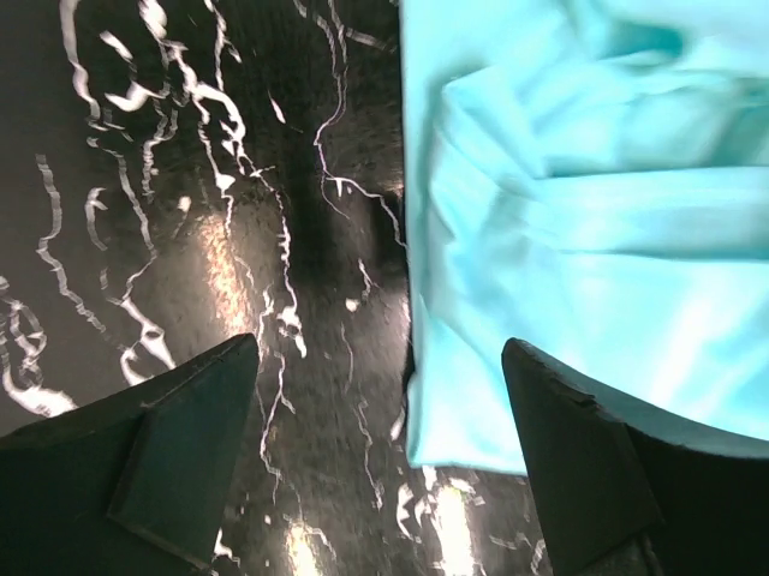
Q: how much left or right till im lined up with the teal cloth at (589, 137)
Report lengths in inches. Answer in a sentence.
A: The horizontal offset in the image from the tool tip to the teal cloth is 3.7 inches right.
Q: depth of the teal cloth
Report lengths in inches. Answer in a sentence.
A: The camera depth at the teal cloth is 8.4 inches.
